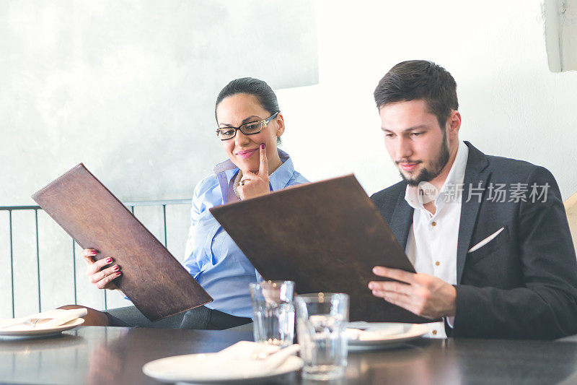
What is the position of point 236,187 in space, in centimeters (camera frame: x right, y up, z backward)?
(-18, 2, -212)

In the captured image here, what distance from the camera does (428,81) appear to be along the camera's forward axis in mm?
1682

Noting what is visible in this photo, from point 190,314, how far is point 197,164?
235 centimetres

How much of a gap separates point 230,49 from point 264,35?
0.28 metres

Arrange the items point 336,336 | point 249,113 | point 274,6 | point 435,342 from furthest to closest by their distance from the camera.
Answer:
1. point 274,6
2. point 249,113
3. point 435,342
4. point 336,336

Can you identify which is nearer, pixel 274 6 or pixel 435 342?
pixel 435 342

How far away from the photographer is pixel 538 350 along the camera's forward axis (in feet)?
3.30

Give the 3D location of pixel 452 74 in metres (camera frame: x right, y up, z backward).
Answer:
(0.60, 0.43, -2.27)

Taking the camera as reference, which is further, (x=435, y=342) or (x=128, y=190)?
(x=128, y=190)

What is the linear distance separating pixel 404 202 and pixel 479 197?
25 cm

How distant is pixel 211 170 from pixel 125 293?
247cm

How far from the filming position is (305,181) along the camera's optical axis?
6.94 ft

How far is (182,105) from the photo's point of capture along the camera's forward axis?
4.23 meters

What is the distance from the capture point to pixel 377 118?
248 cm

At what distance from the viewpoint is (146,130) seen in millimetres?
4398

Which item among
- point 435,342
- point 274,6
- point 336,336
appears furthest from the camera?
point 274,6

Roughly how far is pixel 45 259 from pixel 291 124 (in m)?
3.01

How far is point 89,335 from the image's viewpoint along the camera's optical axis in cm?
134

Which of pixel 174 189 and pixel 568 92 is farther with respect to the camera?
pixel 174 189

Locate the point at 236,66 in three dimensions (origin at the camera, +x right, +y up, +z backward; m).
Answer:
(-0.34, 0.81, -4.02)

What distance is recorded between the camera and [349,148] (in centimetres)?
254

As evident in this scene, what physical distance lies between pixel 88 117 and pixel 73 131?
177 millimetres

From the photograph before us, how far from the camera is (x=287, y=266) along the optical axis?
1243 millimetres
